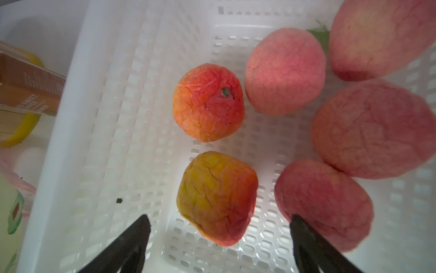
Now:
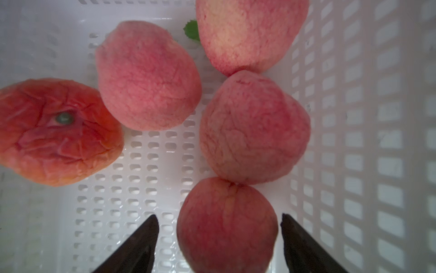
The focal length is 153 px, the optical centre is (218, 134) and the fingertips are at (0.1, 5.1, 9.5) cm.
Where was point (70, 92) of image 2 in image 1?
[230, 75]
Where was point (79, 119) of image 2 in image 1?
[231, 95]
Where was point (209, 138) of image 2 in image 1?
[337, 125]
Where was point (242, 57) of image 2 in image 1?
[375, 61]
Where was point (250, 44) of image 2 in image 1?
[389, 51]
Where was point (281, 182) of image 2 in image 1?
[380, 181]
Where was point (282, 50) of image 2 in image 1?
[411, 59]
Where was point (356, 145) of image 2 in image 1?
out of view
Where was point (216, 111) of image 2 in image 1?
[350, 105]
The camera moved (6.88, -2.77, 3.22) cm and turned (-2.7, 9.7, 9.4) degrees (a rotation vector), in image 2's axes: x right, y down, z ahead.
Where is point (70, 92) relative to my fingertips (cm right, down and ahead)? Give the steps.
Same point in image 1: (230, 75)
Lens distortion: small
With the camera's turn undone = (230, 75) rotated by (2.7, -9.7, -9.4) degrees = (193, 67)
Shift in x = 193 - 70 = 123 px
Pixels from centre = 193 - 218 = -25 px
Depth = (focal length * move right - pixels from centre * move ahead) / shift = (153 * 6.88 - (-25) * 3.22) / 123 = (1052.64 - (-80.5)) / 123 = 1133.14 / 123 = 9.2 cm
Right of the camera = (x - centre x) * depth / focal length = (70 - 218) * 9.2 / 153 = -8.9 cm
Down from the camera = (y - centre y) * depth / focal length = (92 - 134) * 9.2 / 153 = -2.5 cm
From the fingertips = (right, down, depth) - fingertips = (-8.9, -2.5, 9.2) - (0.1, 5.1, 9.5) = (-9.0, -7.6, -0.3) cm
Would closing now pinch that exact spot? no
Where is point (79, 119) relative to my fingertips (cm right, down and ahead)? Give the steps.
Same point in image 1: (231, 95)
Lens distortion: small
With the camera's turn undone = (231, 95) rotated by (2.7, -9.7, -9.4) degrees = (198, 88)
Shift in x = 198 - 79 = 119 px
Pixels from centre = 198 - 218 = -20 px
Depth = (focal length * move right - pixels from centre * move ahead) / shift = (153 * 6.88 - (-20) * 3.22) / 119 = (1052.64 - (-64.4)) / 119 = 1117.04 / 119 = 9.4 cm
Right of the camera = (x - centre x) * depth / focal length = (79 - 218) * 9.4 / 153 = -8.5 cm
Down from the camera = (y - centre y) * depth / focal length = (119 - 134) * 9.4 / 153 = -0.9 cm
From the fingertips = (right, down, depth) - fingertips = (-8.5, -0.9, 9.4) - (0.1, 5.1, 9.5) = (-8.6, -6.0, -0.1) cm
Would closing now pinch that exact spot? no
